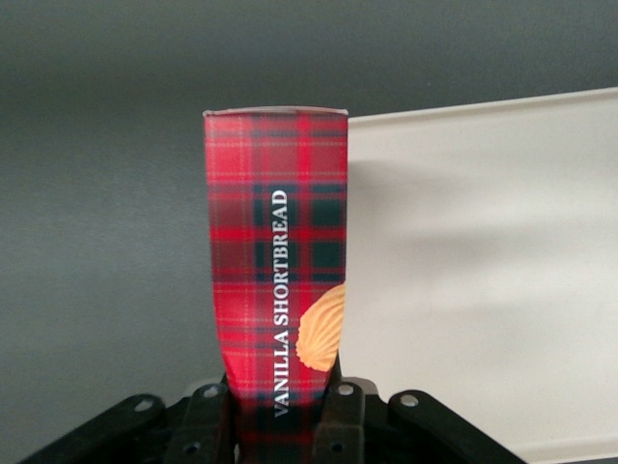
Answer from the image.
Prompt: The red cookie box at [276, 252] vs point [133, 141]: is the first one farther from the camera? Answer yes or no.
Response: no

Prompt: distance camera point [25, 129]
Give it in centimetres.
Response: 27 centimetres

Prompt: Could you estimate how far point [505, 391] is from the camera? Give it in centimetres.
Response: 28 centimetres

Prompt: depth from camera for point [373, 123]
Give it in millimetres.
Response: 267 millimetres

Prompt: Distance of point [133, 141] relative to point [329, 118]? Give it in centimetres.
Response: 22 centimetres

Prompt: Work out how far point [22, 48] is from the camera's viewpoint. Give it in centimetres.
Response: 26 centimetres

